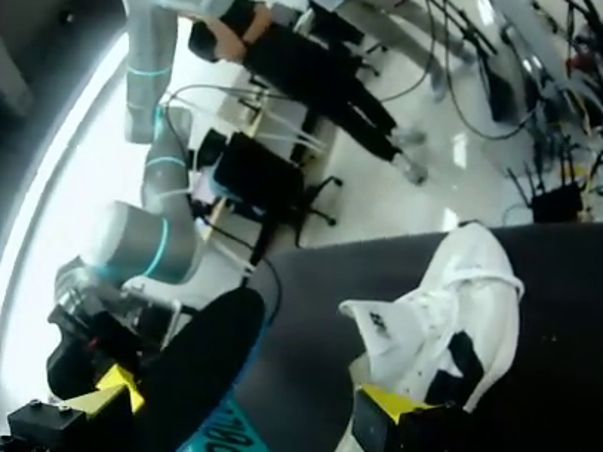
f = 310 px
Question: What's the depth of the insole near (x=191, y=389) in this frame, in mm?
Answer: Close to 172 millimetres.

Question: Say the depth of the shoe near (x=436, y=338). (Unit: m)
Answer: Maybe 0.225 metres.

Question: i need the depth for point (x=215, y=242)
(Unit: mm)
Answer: It's 2976 millimetres away.

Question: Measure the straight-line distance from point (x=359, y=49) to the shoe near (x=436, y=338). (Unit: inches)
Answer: Somewhere around 138.7 inches.

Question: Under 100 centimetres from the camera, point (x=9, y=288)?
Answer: No.

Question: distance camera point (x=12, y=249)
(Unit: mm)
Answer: It's about 1944 millimetres away.

